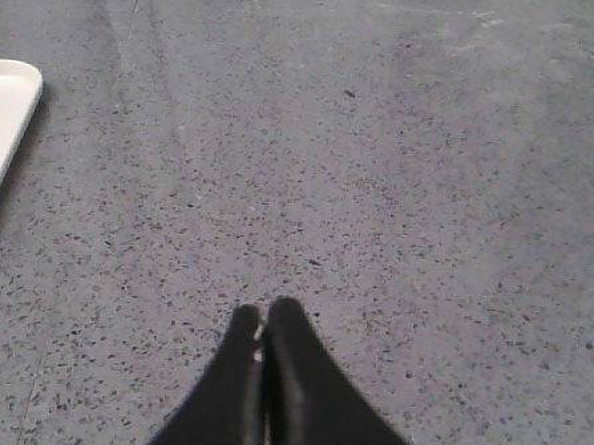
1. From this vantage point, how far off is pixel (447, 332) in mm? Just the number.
303
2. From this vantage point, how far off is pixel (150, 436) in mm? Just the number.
256
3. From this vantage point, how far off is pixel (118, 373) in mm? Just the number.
276
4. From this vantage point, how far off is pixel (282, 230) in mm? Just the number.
351
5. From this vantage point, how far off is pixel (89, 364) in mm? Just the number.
278
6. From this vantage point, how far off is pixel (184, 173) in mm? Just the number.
384
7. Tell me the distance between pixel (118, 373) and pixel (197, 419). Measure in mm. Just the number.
211
